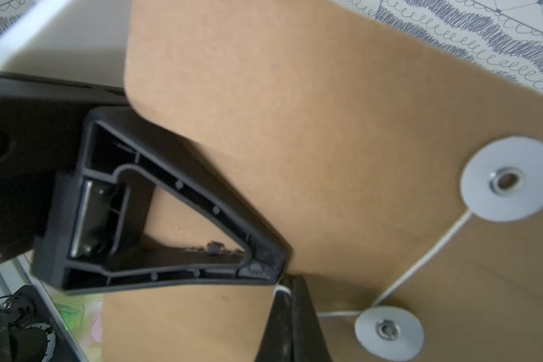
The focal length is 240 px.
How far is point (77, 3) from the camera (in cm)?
7.1
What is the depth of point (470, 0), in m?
0.364
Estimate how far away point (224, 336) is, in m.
0.112
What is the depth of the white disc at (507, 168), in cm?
6.8
